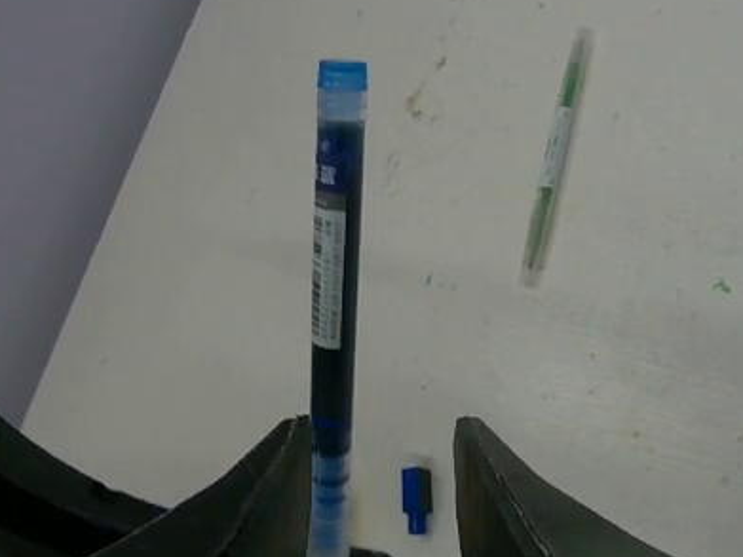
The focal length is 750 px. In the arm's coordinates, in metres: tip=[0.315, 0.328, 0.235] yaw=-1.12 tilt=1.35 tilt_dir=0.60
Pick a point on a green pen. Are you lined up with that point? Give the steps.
Green pen: pixel (582, 50)
Going straight down, the gripper lands at: (685, 538)
Offset right in the picture ≈ -0.011 m
Offset up in the picture ≈ 0.268 m
Picture right, in the arm's axes = (cos(yaw), sin(yaw)) = (cos(-1.12), sin(-1.12)) = (0.436, -0.900)
Picture up, in the arm's axes = (-sin(yaw), cos(yaw)) = (0.900, 0.436)
Move = offset right × picture right + offset up × picture up = -0.011 × (0.436, -0.900) + 0.268 × (0.900, 0.436) = (0.236, 0.127) m
Target = tip + move = (0.315, 0.328) + (0.236, 0.127) = (0.551, 0.455) m
Length of the move = √(0.236² + 0.127²) = 0.268 m
Lined up (within 0.02 m)? 0.268 ≥ 0.02, so no
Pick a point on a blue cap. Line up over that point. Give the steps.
Blue cap: pixel (331, 78)
Going straight down, the gripper lands at: (685, 538)
Offset right in the picture ≈ 0.018 m, ignoring height (the point only appears left of the landing spot because of the viewpoint)
Offset up in the picture ≈ 0.045 m
Picture right, in the arm's axes = (cos(yaw), sin(yaw)) = (cos(-1.12), sin(-1.12)) = (0.436, -0.900)
Picture up, in the arm's axes = (-sin(yaw), cos(yaw)) = (0.900, 0.436)
Move = offset right × picture right + offset up × picture up = 0.018 × (0.436, -0.900) + 0.045 × (0.900, 0.436) = (0.048, 0.003) m
Target = tip + move = (0.315, 0.328) + (0.048, 0.003) = (0.363, 0.331) m
Length of the move = √(0.048² + 0.003²) = 0.048 m
Lined up to begin with (within 0.02 m)? 0.048 ≥ 0.02, so no
